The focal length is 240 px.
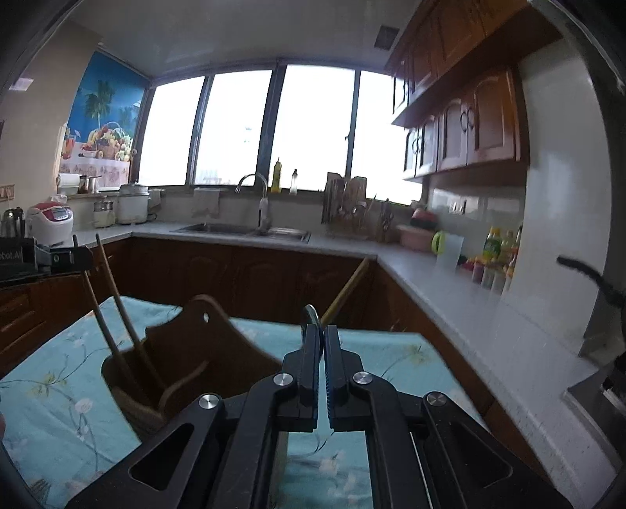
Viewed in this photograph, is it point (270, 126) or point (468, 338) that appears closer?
point (468, 338)

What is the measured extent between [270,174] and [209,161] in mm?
574

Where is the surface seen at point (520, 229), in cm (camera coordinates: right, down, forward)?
(84.8, -16.4, 73.6)

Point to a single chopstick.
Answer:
(346, 289)

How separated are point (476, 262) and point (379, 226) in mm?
765

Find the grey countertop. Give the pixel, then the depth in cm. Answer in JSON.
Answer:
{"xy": [430, 282], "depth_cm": 76.1}

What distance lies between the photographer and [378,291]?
107.0 cm

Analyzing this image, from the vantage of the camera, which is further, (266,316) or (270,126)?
(270,126)

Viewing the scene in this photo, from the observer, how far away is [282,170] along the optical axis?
165.4 centimetres

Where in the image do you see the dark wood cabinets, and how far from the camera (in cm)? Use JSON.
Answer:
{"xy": [254, 269], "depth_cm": 118.7}

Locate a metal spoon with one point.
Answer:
(311, 315)

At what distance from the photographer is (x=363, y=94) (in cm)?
158.9

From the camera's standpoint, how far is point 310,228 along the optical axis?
1683 mm

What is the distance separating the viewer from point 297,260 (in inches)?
46.19

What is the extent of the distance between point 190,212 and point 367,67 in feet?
6.234

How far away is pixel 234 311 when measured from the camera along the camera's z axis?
1.250m

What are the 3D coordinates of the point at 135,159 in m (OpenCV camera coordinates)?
(-1.737, -1.040, 1.629)

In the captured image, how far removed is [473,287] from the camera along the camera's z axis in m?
0.755

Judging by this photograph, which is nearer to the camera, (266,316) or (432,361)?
(432,361)

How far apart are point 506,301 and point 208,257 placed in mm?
1322

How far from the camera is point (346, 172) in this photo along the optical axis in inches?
68.87

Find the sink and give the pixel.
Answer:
(243, 230)
